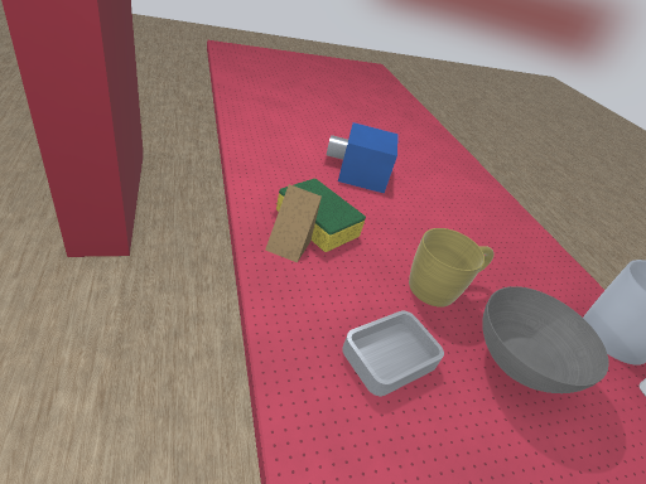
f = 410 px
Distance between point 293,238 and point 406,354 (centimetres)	18.5 centimetres
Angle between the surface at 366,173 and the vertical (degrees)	0 deg
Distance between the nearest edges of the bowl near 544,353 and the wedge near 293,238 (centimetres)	21.1 centimetres
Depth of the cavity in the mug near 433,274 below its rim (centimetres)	6.4 centimetres
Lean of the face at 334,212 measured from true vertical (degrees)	90 deg
